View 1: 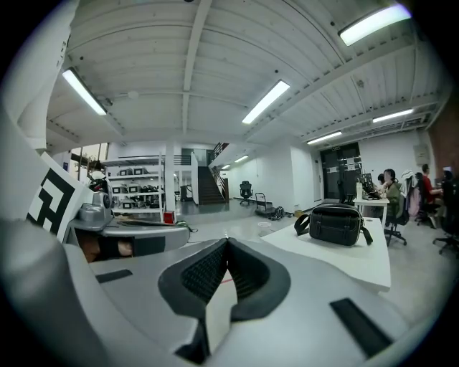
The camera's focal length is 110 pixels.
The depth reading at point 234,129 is 3.08 m.
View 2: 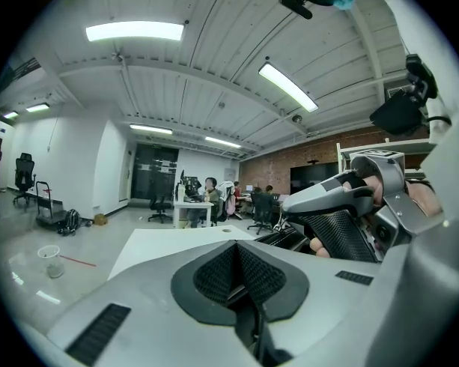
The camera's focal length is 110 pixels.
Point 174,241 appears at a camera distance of 0.44 m.
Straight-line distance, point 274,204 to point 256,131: 2.11 m.
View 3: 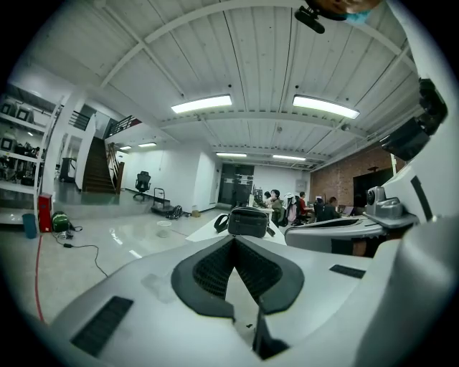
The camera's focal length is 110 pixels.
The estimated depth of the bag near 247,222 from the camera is 0.64 m.
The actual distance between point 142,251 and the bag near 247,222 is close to 1.67 m.
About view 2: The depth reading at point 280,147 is 3.36 m.
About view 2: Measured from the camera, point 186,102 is 2.11 m away.
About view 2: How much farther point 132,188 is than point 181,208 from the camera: 1.04 m.
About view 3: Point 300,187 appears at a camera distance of 4.42 m.
